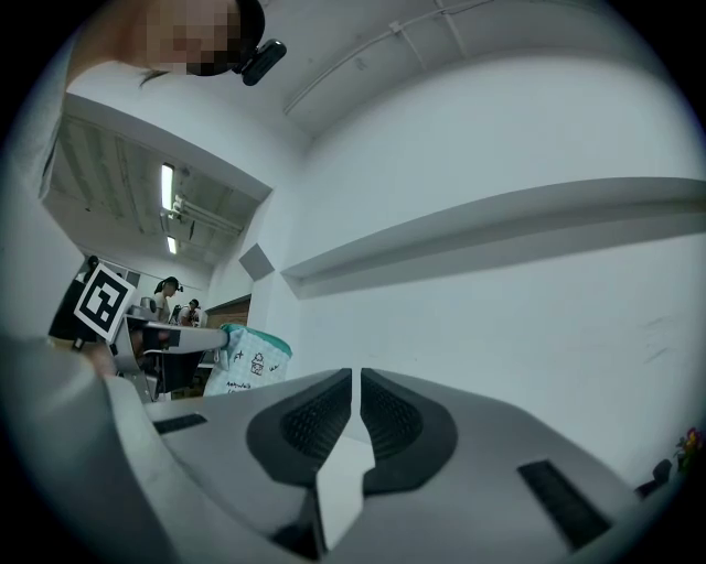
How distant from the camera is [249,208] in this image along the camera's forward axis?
2645 mm

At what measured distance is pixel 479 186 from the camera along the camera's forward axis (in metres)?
0.38

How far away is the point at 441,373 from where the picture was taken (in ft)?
1.54

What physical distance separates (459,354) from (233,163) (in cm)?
166.9

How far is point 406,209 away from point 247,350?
57.7cm

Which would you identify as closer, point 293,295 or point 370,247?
point 370,247

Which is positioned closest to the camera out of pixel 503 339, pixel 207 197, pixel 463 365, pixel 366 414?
pixel 366 414

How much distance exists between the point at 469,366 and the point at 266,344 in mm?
554

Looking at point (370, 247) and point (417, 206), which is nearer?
point (417, 206)

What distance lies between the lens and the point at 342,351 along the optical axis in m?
0.74

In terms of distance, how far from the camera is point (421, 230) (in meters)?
0.56

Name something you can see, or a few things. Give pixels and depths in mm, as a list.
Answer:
- pouch [253,358]: 200 mm

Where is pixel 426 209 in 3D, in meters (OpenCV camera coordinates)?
(0.228, -0.237, 0.479)

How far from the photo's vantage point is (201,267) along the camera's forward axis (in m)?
4.29

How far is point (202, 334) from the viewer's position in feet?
0.51

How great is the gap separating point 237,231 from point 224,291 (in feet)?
3.92

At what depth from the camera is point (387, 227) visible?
0.56 metres

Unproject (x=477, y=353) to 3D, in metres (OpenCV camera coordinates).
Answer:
(0.377, 0.212, 0.423)
